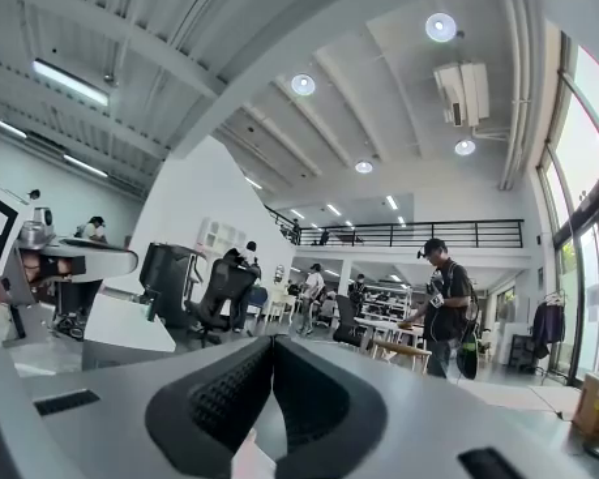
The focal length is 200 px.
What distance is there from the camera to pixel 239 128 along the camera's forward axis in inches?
233.51

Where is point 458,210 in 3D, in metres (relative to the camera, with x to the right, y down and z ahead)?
(4.681, -0.801, 4.983)

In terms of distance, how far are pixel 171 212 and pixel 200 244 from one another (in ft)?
3.018

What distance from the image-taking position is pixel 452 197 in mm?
5164

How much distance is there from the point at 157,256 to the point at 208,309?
3.750 feet

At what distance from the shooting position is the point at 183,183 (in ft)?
9.656

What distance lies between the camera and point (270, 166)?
7.586 meters

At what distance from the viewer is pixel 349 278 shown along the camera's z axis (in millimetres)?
6500

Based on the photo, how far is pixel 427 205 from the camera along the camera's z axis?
5.606 metres

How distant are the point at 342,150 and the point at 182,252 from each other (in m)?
6.461

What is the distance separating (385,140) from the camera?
590.3 centimetres

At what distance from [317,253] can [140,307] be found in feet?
21.124

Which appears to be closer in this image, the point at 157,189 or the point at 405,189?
the point at 157,189

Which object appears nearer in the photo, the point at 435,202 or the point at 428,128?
the point at 428,128

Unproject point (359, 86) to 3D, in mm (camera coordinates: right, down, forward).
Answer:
(1683, -4004, 4353)

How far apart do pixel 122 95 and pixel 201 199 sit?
2.216 metres

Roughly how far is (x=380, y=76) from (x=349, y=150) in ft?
10.012

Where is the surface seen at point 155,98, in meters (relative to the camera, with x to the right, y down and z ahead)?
(-1.674, -1.701, 1.660)

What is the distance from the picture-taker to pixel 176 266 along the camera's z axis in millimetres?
2167

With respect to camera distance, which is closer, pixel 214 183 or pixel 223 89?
pixel 223 89

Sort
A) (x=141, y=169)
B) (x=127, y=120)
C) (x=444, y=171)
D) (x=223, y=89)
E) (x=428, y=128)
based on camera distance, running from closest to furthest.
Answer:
1. (x=223, y=89)
2. (x=127, y=120)
3. (x=141, y=169)
4. (x=428, y=128)
5. (x=444, y=171)

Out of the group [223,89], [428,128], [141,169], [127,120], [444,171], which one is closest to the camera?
[223,89]

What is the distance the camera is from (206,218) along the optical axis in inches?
141.14
